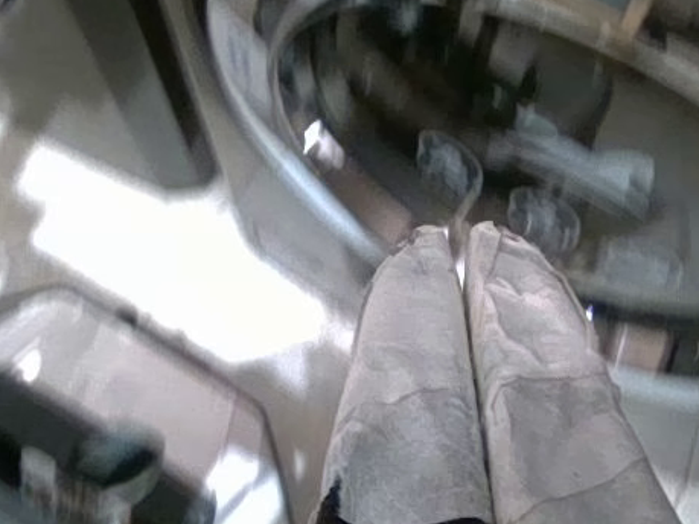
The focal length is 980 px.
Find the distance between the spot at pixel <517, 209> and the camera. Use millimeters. ~698 mm
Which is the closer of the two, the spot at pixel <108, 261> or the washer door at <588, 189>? the washer door at <588, 189>
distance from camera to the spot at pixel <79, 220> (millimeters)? ~1275 mm
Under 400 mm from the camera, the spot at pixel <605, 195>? no
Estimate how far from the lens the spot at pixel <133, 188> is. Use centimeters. ~128.6 cm
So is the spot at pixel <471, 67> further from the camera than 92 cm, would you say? no
